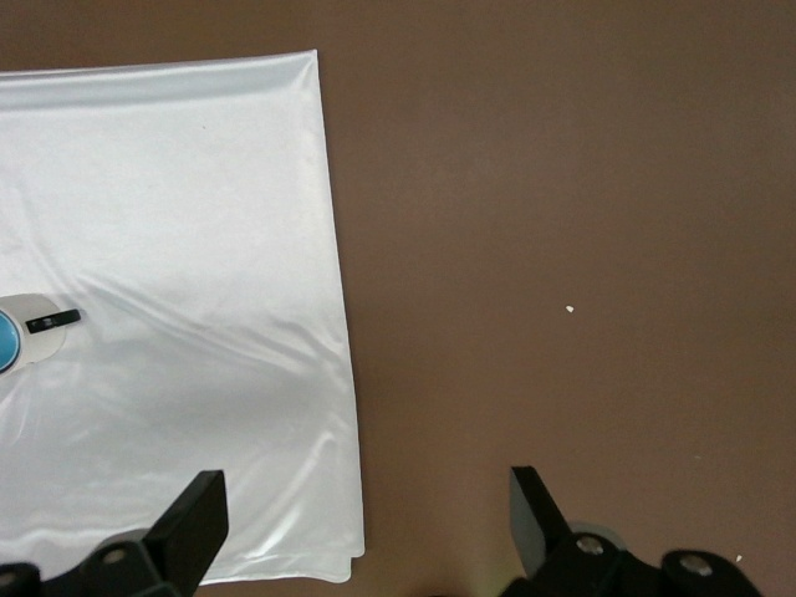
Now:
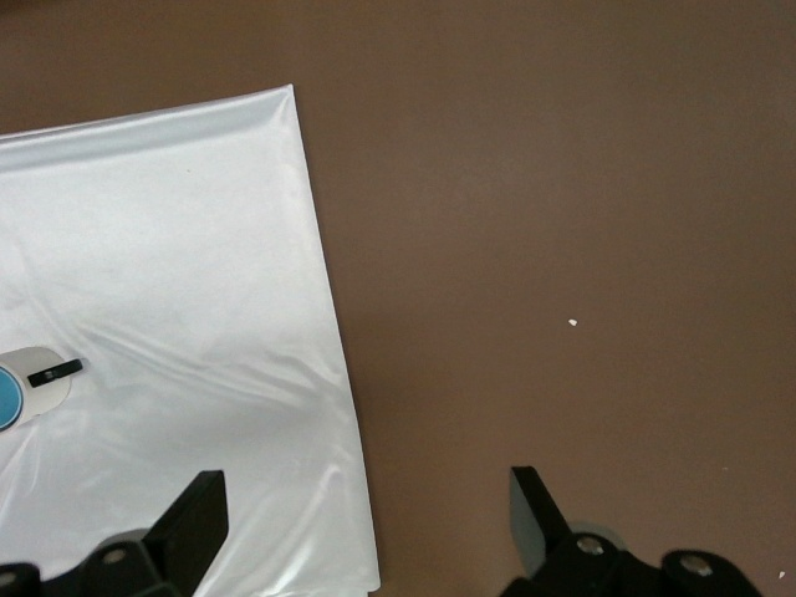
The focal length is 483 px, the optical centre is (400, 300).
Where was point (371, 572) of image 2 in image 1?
[356, 539]
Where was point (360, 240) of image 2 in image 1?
[371, 212]
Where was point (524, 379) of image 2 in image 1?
[519, 361]
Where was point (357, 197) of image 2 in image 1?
[372, 169]
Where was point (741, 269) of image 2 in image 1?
[731, 271]
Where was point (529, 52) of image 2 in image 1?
[552, 42]
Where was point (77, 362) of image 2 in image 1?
[76, 312]
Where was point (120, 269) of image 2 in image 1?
[125, 221]
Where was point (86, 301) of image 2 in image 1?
[87, 251]
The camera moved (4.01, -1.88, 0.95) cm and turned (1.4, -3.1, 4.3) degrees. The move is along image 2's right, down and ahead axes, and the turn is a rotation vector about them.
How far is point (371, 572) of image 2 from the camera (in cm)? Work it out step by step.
Match in image 1: (356, 539)
Lens distortion: small
Without the rotation = (356, 539) rotated by (-1.4, 3.1, -4.3) degrees = (400, 555)
Disparity in x = 400 − 371 = 29 px
Pixels from centre = 400 − 400 = 0 px
Depth = (focal length × move right − pixels from centre × move ahead) / disparity = (483 × 4.01 − 0 × 0.95) / 29 = (1936.83 − 0) / 29 = 1936.83 / 29 = 66.8 cm
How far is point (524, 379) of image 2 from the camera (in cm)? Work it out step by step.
Match in image 1: (519, 361)
Lens distortion: small
Without the rotation = (519, 361) rotated by (-1.4, 3.1, -4.3) degrees = (552, 364)
Disparity in x = 552 − 524 = 28 px
Pixels from centre = 552 − 400 = 152 px
Depth = (focal length × move right − pixels from centre × move ahead) / disparity = (483 × 4.01 − 152 × 0.95) / 28 = (1936.83 − 144.4) / 28 = 1792.43 / 28 = 64.0 cm
